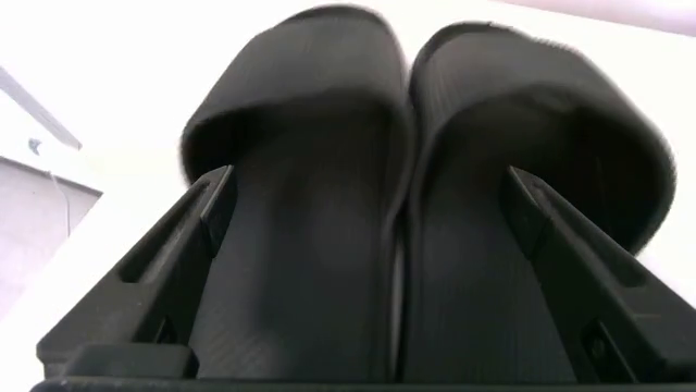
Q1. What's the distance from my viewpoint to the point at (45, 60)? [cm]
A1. 53.1 cm.

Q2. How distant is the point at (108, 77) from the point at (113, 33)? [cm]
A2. 10.6 cm.

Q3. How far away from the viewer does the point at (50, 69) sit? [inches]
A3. 21.5 in.

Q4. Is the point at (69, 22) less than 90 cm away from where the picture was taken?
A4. Yes.

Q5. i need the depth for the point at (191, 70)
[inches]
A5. 17.1 in.

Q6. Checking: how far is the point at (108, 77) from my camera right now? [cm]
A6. 51.2 cm.

